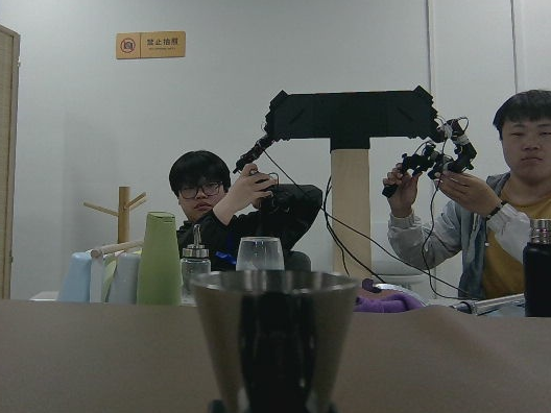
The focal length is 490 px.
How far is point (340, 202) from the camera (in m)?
1.251
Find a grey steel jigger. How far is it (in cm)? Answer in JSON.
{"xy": [276, 325], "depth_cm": 14.9}
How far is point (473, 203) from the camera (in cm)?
125.8
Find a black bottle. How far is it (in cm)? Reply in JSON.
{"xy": [545, 252], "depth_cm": 74.7}
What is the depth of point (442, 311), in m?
0.616
